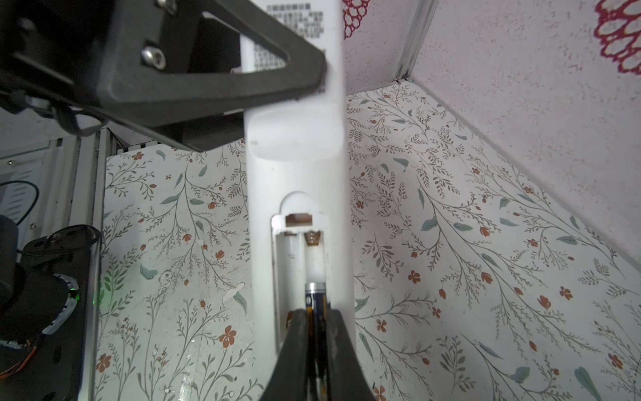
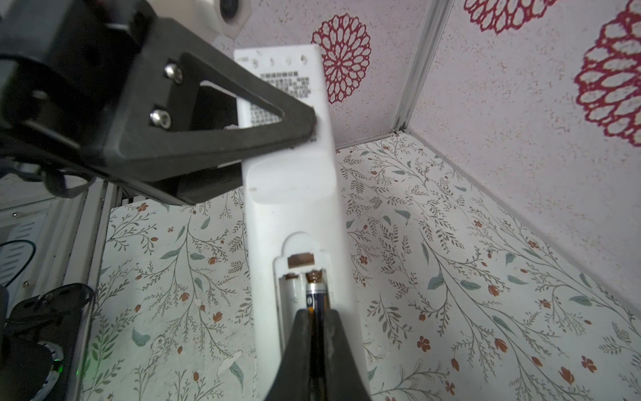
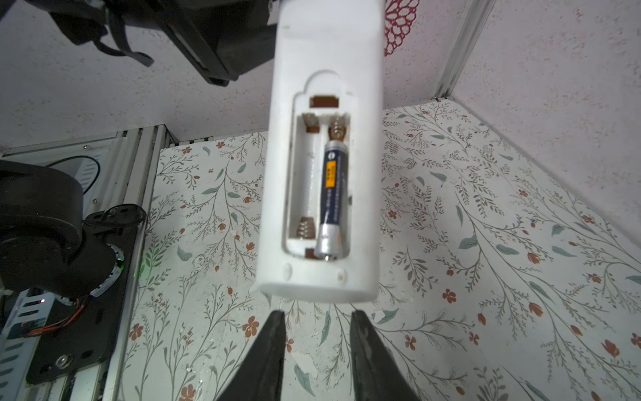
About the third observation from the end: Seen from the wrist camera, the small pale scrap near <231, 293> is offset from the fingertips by 10.9 cm to the left.
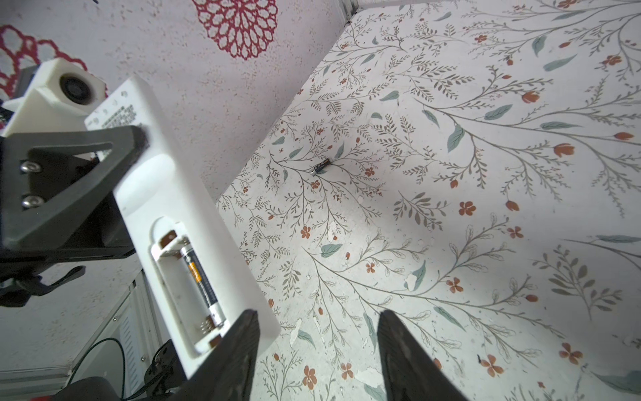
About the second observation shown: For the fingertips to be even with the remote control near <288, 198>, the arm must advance 3.1 cm.
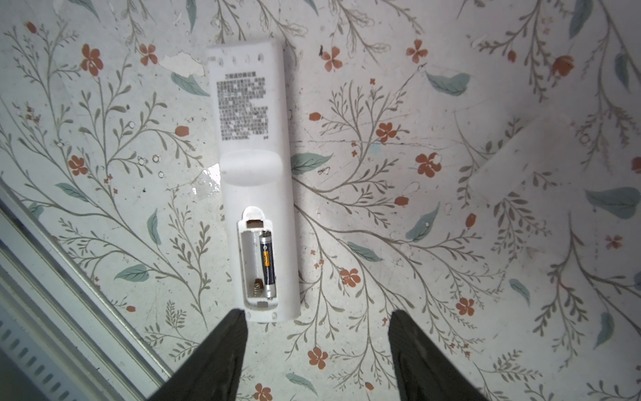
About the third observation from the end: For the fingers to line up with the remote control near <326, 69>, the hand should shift 0.5 cm to the right.
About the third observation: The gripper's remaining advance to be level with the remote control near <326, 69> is 4.1 cm.
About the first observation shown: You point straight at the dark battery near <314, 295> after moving 0.0 cm to the left and 1.1 cm up.
